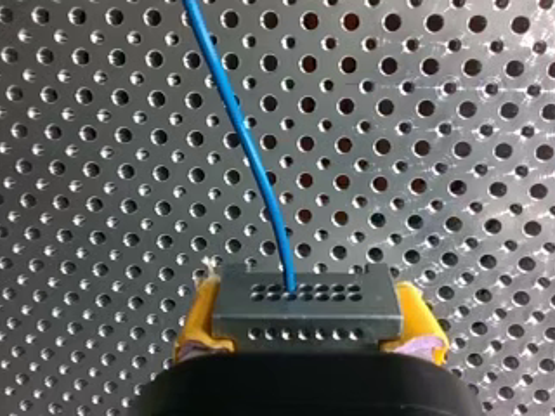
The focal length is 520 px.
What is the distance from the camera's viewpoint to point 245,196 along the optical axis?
291 mm

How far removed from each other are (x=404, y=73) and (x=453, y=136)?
4.0 cm

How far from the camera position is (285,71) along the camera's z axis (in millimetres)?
270

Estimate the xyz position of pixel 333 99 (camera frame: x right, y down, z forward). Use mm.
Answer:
(29, -56, 270)

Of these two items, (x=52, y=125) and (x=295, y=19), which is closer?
(x=295, y=19)

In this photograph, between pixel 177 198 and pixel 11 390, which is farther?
pixel 11 390

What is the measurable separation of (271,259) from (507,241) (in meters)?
0.130

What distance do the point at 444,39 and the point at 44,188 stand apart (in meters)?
0.233

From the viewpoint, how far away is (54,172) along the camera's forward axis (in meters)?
0.305

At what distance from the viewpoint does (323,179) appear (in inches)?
11.08

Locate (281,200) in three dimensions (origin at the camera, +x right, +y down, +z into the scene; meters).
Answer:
(0.002, -0.004, 0.289)

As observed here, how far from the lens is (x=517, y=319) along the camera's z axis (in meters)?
0.285

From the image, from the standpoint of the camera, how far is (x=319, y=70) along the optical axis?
0.267 metres

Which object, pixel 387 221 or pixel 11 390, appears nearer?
pixel 387 221

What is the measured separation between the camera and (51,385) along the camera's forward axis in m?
0.345

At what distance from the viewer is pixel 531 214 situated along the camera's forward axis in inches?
10.61

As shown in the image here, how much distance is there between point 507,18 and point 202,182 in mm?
175

